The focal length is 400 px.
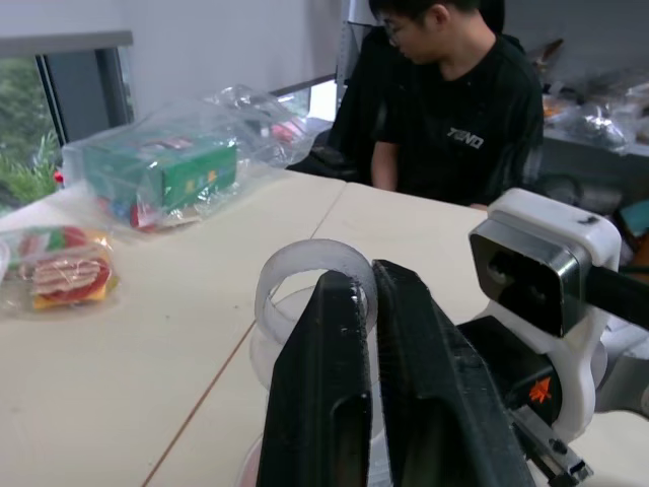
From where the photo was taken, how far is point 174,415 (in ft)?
0.983

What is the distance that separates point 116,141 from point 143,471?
1.355 feet

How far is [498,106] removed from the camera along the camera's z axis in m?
0.854

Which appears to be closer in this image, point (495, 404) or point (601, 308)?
point (495, 404)

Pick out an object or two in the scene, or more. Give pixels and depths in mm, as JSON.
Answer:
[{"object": "black shirt", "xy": [461, 111], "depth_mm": 875}]

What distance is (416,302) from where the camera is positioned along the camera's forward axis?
0.077 metres

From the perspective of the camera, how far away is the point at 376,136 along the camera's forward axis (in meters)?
0.965

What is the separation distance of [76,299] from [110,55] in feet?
2.213

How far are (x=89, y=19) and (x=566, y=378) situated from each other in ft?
3.125

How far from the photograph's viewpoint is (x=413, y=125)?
915mm

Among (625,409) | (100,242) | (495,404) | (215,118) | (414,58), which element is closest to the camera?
(495,404)

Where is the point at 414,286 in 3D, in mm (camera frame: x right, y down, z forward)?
(18, 9, 83)

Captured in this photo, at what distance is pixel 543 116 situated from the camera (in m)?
0.862

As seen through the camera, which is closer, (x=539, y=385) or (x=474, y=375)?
(x=474, y=375)

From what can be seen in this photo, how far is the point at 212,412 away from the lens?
1.001 feet

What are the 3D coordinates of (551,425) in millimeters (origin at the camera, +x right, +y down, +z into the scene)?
(93, 75, 164)

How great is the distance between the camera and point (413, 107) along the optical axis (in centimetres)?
90.5

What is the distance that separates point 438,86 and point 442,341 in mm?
919
